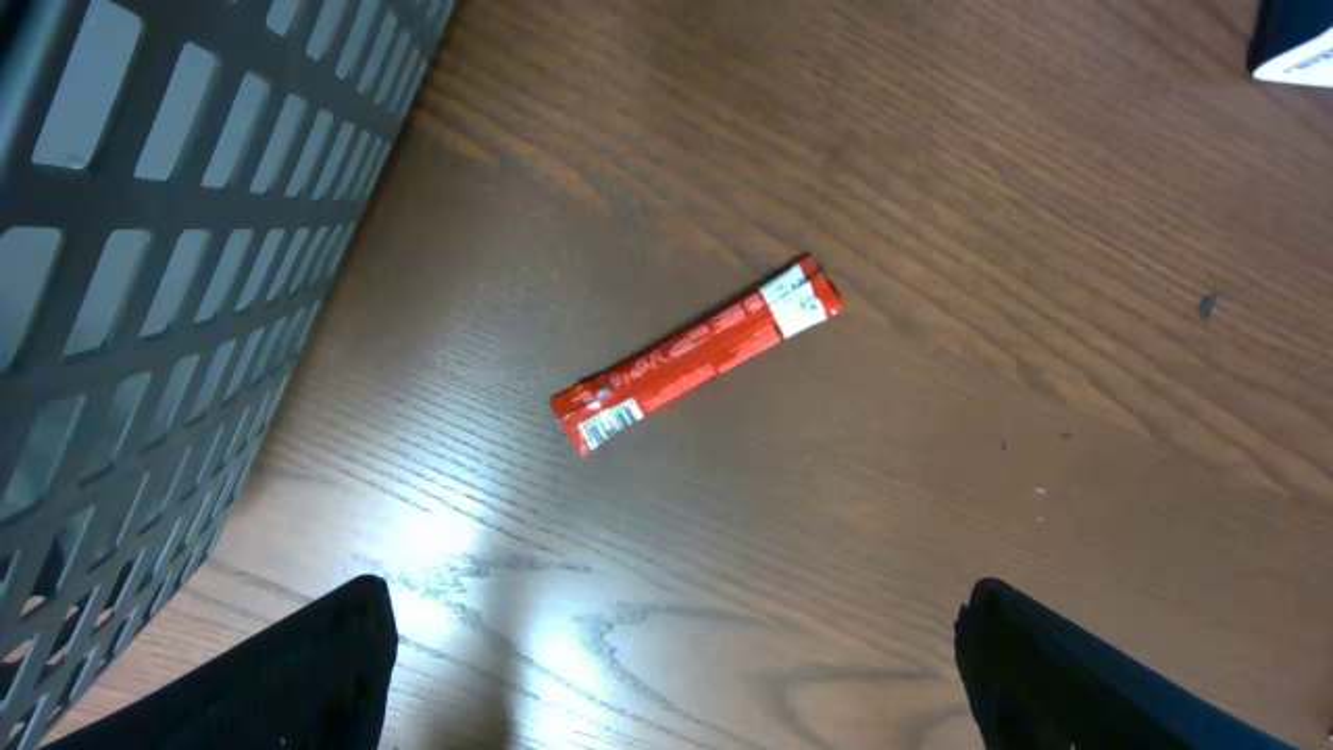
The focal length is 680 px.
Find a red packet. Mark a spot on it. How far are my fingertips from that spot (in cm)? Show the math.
Where the fingertips would meet: at (664, 613), depth ≈ 9.5 cm
Red packet: at (794, 301), depth ≈ 35.3 cm
Forward = object depth − fingertip depth = 35.3 − 9.5 = 25.8 cm
Right of the fingertips ≈ 6.5 cm
Down from the fingertips ≈ -7.2 cm
Distance = √(forward² + right² + down²) = √(25.8² + 6.5² + (-7.2)²) = 27.6 cm
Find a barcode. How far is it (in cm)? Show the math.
Pixel: (621, 415)
Edges: (584, 438), (637, 406)
Size in the image = √((637 − 584)² + (438 − 406)²) = 62 px
Actual size ≈ 3.3 cm
Depth = focal length × actual size / size in the image = 680 × 3.3 / 62 = 36.2 cm
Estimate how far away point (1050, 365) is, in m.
0.385
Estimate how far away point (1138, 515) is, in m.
0.409
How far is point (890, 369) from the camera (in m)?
0.375
